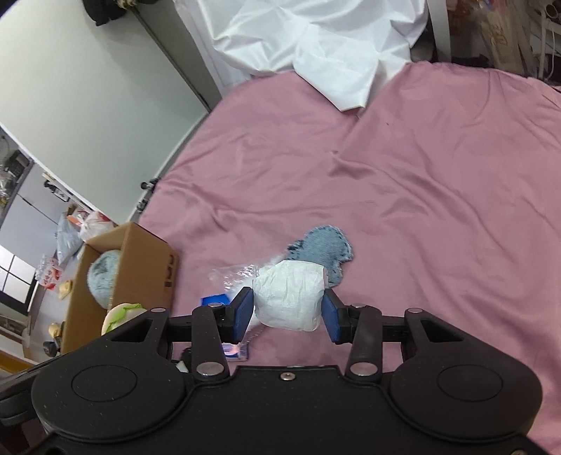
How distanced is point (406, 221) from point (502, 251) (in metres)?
0.10

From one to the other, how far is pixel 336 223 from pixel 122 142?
4.442 feet

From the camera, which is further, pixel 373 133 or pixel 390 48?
pixel 390 48

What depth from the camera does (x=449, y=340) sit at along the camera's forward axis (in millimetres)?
68

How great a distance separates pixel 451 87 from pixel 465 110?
57 millimetres

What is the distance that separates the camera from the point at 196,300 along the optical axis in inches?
11.91

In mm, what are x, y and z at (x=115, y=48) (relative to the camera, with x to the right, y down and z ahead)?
(-912, -966, 901)

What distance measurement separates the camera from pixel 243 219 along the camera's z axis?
0.32 m

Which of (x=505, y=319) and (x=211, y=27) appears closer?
(x=505, y=319)

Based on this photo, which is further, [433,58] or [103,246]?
[433,58]

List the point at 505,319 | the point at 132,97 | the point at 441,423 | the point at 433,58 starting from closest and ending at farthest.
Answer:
the point at 441,423, the point at 505,319, the point at 433,58, the point at 132,97

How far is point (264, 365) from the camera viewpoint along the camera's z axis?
0.743 ft

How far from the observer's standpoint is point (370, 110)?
1.056 ft

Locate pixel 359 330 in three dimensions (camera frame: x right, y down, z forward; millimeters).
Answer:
(23, 32, 78)

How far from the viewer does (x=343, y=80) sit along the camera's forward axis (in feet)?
1.24

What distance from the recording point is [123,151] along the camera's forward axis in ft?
3.79

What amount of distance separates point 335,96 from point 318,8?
1.159 ft

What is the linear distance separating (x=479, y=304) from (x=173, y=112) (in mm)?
1641

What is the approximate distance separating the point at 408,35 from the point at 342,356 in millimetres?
600

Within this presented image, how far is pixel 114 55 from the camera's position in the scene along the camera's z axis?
91.3 cm

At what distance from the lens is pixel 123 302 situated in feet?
0.81

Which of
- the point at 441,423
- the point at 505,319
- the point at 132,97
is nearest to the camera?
the point at 441,423

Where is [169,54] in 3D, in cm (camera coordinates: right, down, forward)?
(-70.0, -104.2, 117.2)
